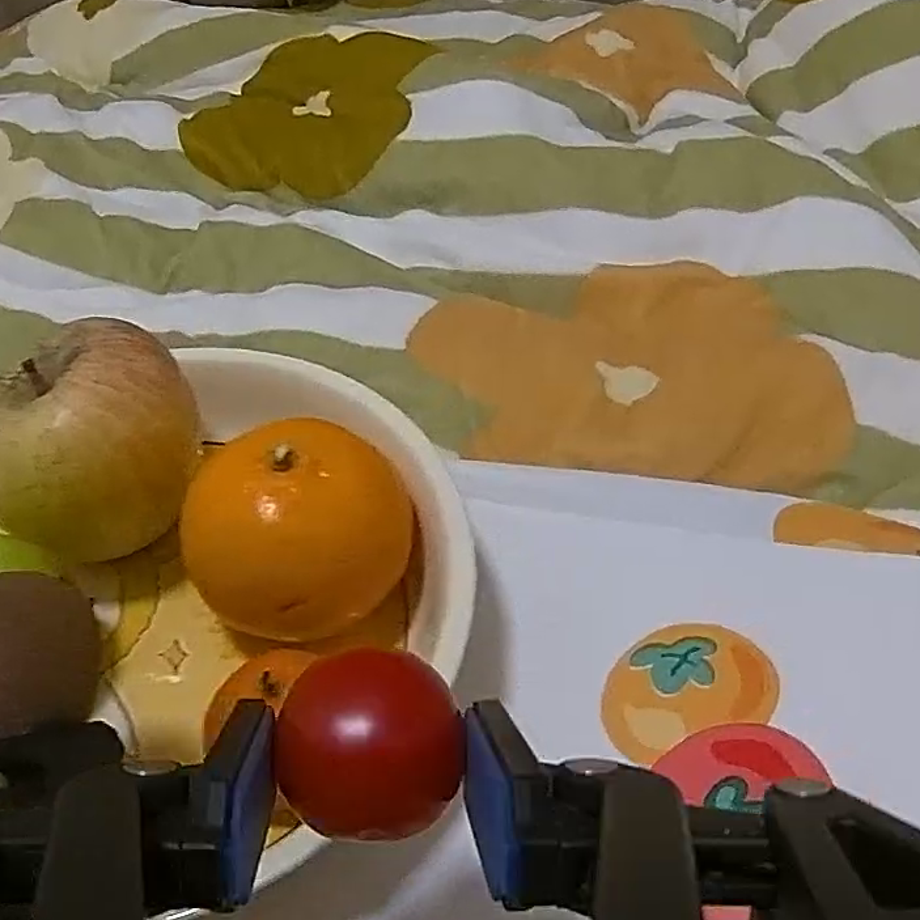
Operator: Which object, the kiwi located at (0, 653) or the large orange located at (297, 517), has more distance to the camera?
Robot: The large orange, by depth.
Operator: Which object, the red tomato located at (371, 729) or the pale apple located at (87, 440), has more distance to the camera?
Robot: The pale apple, by depth.
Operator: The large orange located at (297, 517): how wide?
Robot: About 6.1 centimeters across.
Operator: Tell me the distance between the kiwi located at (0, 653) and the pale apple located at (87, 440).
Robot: Roughly 8.9 centimeters in a straight line.
